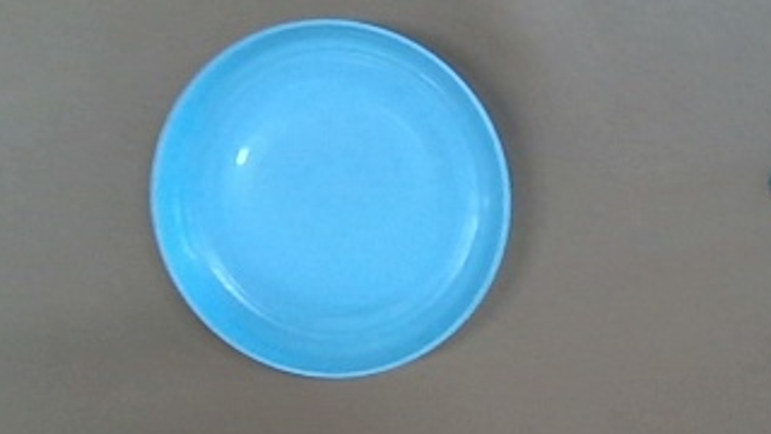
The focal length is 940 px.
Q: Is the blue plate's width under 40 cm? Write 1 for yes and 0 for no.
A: 1
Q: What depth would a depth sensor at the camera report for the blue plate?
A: The depth is 52.9 cm.
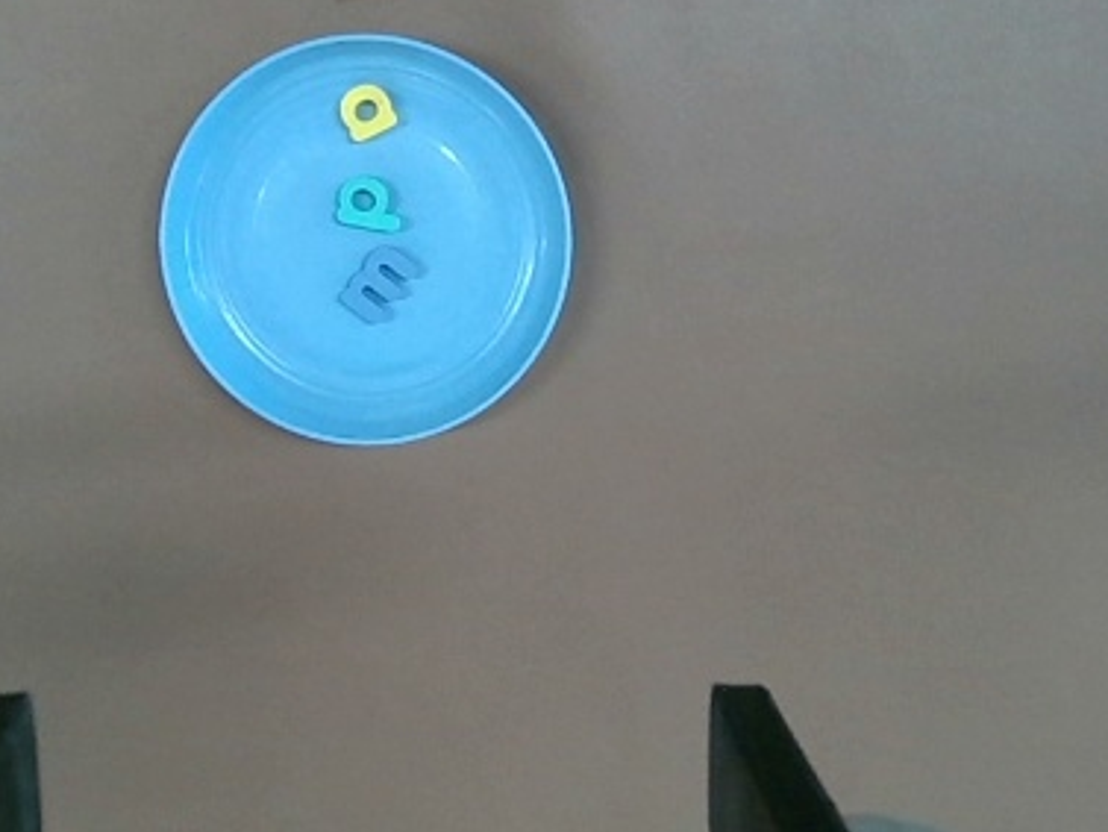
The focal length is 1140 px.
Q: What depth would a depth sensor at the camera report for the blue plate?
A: The depth is 56.7 cm.
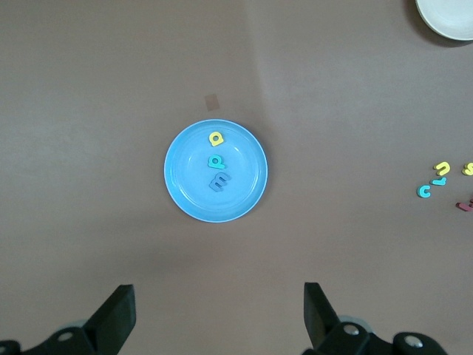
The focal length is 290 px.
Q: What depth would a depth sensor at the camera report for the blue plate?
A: The depth is 56.3 cm.
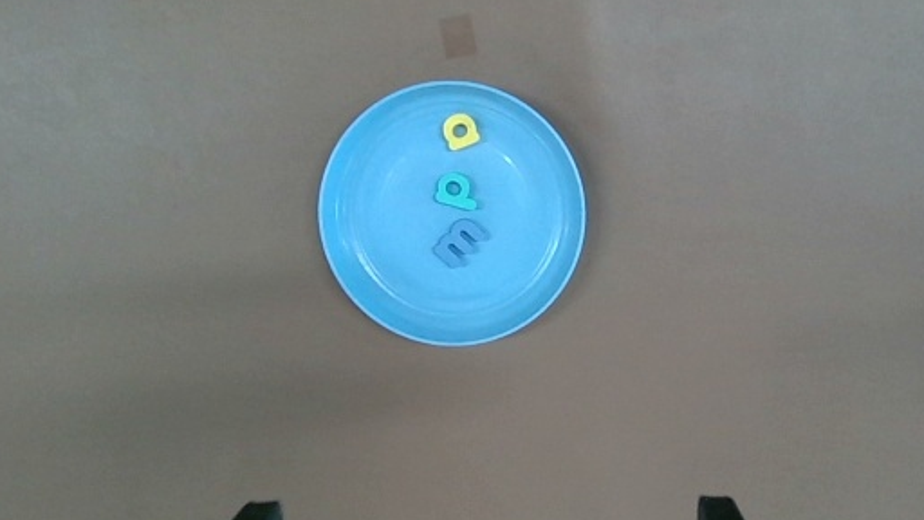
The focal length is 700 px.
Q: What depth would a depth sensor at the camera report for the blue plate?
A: The depth is 53.5 cm.
